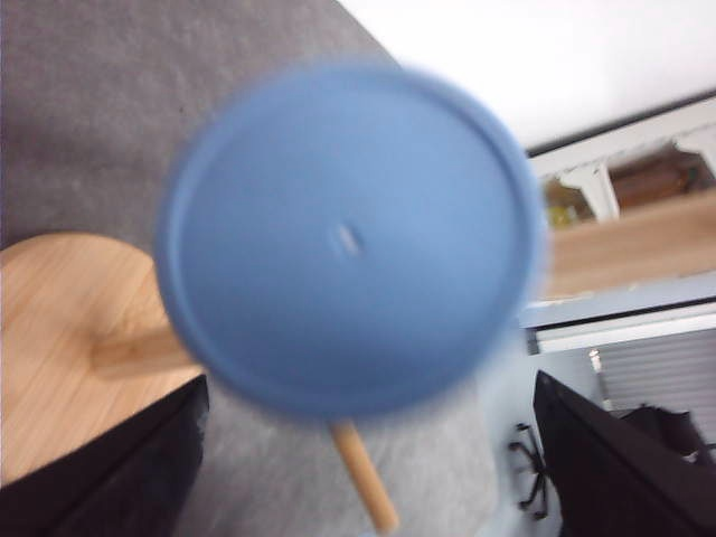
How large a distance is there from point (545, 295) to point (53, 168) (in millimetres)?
280

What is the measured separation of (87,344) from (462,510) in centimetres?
58.7

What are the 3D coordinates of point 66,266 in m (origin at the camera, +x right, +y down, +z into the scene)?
(-0.165, 0.000, 0.276)

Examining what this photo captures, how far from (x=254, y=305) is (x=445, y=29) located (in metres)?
0.851

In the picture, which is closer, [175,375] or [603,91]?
[175,375]

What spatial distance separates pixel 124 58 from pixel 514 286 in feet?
1.159

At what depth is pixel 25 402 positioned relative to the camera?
0.789 feet

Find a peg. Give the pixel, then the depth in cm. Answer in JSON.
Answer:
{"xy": [364, 476], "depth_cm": 21.0}

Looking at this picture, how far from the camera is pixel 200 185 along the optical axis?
11.7 centimetres

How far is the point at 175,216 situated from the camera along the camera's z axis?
11.5 centimetres

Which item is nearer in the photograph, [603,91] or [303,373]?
[303,373]

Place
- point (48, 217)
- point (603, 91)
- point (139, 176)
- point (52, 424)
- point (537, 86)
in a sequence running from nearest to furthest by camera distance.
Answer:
point (52, 424), point (48, 217), point (139, 176), point (537, 86), point (603, 91)

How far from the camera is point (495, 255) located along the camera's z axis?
0.124 meters

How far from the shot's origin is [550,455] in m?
0.113

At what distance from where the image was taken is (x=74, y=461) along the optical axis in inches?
3.35

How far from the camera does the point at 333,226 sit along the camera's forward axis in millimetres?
119

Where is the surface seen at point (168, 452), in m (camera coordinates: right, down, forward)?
(-0.041, 0.037, 0.101)

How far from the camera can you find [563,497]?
0.110 meters
